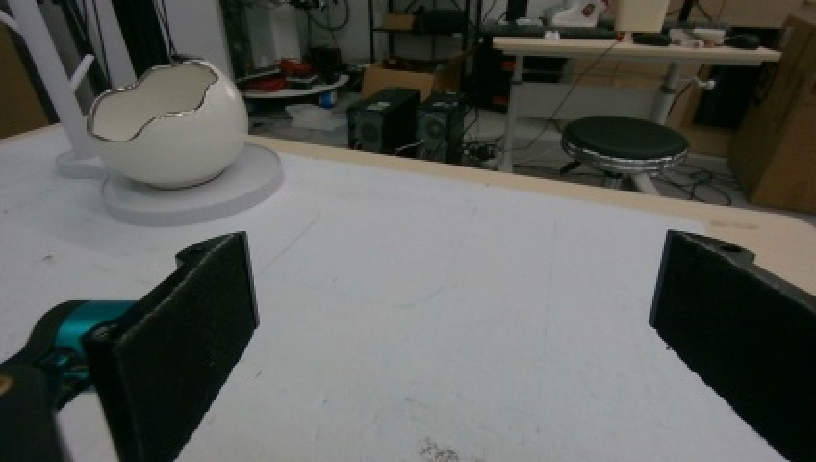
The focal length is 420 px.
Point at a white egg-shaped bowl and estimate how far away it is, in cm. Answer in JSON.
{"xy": [168, 124], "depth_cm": 33.6}
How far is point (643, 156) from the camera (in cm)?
103.6
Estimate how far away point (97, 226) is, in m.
0.36
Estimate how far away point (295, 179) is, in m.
0.44
